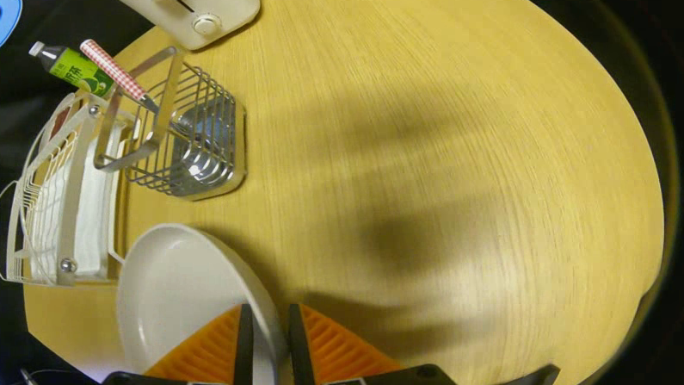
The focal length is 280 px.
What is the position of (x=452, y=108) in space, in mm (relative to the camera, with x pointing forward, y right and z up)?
(197, 88, 72)

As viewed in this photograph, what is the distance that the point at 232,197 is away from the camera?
0.22 meters

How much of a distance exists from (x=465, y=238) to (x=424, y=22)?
235 millimetres

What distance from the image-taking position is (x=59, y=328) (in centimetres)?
23.1

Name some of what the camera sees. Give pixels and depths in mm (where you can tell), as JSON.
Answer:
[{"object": "white wire dish rack", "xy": [55, 209]}, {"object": "white plate", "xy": [181, 299], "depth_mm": 183}, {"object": "green-labelled bottle", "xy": [69, 66], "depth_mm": 251}, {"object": "spoon", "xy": [120, 76], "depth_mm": 151}, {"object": "metal wire basket", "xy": [194, 135]}]

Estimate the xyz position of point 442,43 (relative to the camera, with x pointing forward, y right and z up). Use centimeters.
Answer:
(21.7, 10.5, 15.5)

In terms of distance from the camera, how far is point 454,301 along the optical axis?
157 millimetres

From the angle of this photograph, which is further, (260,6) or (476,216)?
(260,6)

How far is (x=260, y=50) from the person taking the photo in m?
0.27

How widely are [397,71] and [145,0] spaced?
28.7 cm

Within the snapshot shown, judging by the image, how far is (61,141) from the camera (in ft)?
0.87

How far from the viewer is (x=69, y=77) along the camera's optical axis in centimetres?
26.7

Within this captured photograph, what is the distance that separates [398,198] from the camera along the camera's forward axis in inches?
7.41

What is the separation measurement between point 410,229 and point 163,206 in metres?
0.23

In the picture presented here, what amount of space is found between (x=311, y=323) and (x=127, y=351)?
0.20 meters

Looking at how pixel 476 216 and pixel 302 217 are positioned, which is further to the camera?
pixel 302 217

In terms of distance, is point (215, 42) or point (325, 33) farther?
point (215, 42)

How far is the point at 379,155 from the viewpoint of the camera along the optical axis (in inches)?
7.91
